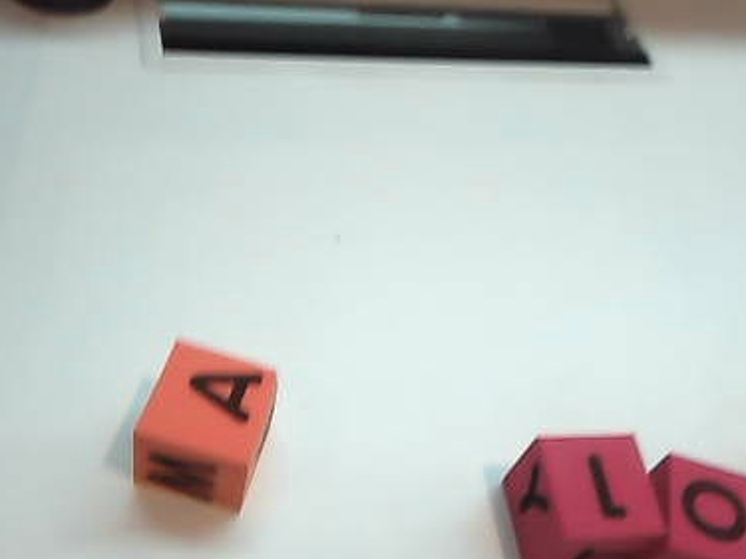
Query: Which way should the wrist camera pan, left or right, to bring the orange block at (201, 426) to the middle of the image?
Result: Left
Query: Taking min over x of the image's centre point and the pink block at (577, 490), which would be picked, the object or the centre?
Result: The centre
Query: Pushing the orange block at (201, 426) away from the pink block at (577, 490): right or left, camera view?
Result: Left
